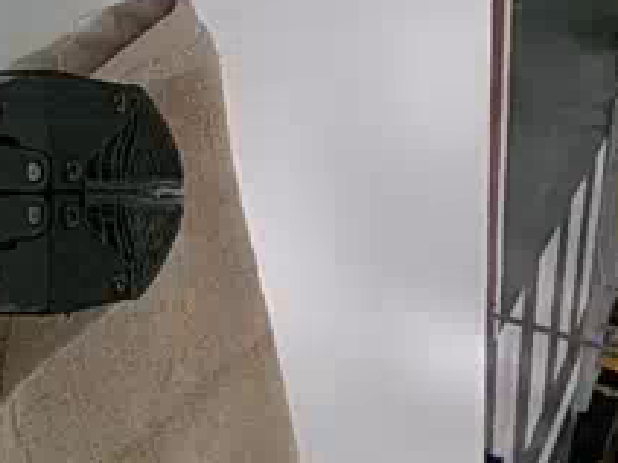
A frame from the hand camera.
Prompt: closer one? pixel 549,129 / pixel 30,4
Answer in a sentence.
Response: In the comparison between pixel 549,129 and pixel 30,4, the closer to the camera is pixel 30,4.

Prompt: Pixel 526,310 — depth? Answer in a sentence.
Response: Along the camera's viewing axis, pixel 526,310 is 4706 mm out.

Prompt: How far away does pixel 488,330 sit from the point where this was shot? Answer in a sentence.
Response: Relative to the camera, pixel 488,330 sits at a depth of 3963 mm.

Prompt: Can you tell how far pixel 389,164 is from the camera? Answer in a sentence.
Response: The z-distance from the camera to pixel 389,164 is 492 mm.

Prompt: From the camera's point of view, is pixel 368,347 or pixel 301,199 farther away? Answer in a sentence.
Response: Comparing pixel 301,199 with pixel 368,347, the object at greater depth is pixel 368,347.

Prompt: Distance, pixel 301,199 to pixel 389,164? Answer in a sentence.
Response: Going straight from pixel 301,199 to pixel 389,164 covers 110 mm.

